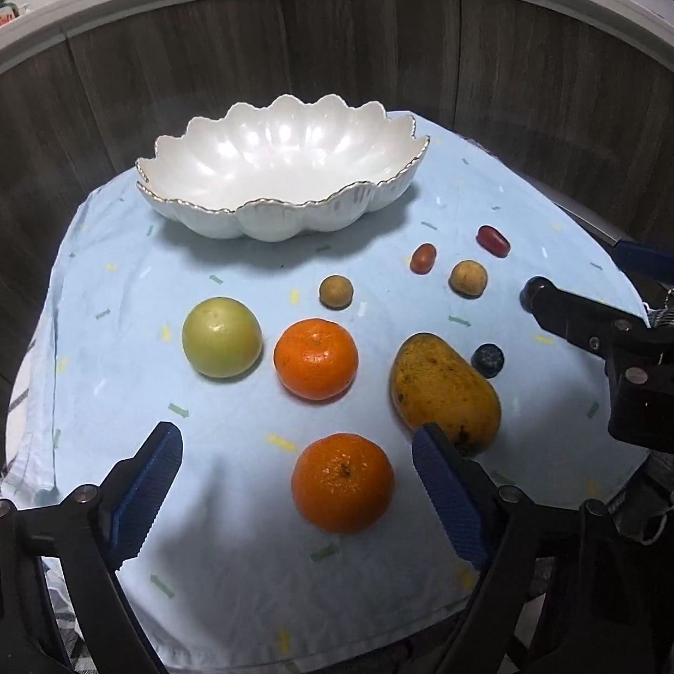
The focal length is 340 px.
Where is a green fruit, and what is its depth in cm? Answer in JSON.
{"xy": [222, 342], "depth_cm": 17.9}
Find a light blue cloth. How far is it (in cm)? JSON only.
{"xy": [232, 581], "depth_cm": 13.1}
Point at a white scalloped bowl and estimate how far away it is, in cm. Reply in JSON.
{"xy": [289, 168], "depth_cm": 35.2}
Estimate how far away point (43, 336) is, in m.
0.238
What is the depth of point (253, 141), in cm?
37.0
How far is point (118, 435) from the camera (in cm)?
18.4
